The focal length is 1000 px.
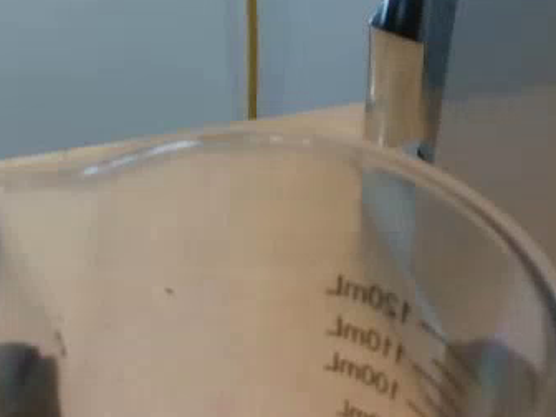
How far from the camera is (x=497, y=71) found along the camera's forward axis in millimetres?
299

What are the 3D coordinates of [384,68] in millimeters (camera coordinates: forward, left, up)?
(461, -48, 64)

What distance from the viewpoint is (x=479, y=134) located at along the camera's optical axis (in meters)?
0.317

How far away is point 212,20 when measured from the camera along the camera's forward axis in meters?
0.946

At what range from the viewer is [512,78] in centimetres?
29.0

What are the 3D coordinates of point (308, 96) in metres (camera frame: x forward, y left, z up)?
(1.016, -0.031, 0.113)

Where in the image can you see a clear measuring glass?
(254,356)

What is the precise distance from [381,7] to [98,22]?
49.7cm

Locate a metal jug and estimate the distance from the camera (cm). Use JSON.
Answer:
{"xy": [396, 75], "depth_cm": 45.5}

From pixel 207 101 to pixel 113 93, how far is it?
0.096 m

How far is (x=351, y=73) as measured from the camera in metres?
1.014

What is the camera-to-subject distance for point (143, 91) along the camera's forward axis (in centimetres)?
96.6

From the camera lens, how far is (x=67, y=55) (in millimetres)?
922

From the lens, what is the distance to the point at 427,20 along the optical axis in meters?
0.377

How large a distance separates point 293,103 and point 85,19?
231 millimetres
